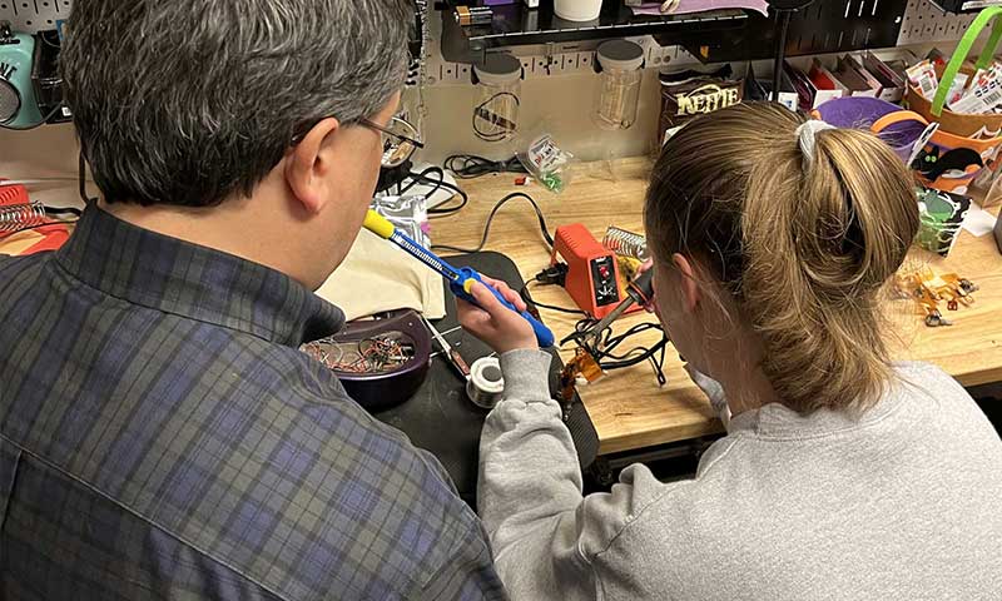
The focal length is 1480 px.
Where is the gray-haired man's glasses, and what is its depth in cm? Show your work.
Location: (391, 140)
Edge pixels: (294, 135), (423, 143)
Size in the image = √((423 − 294)² + (143 − 135)²) = 129 px
True size ≈ 15.5 cm
Distance = focal length × true size / size in the image = 1480 × 15.5 / 129 = 177.8 cm
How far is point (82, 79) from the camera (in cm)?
118.9
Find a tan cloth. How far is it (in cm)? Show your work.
Location: (383, 282)
Edge pixels: (327, 278), (444, 291)
Size in the image = √((444 − 327)² + (291 − 278)²) = 118 px
True size ≈ 13.6 cm
Distance = focal length × true size / size in the image = 1480 × 13.6 / 118 = 170.6 cm
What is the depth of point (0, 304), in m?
1.23
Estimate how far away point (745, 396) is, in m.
1.37
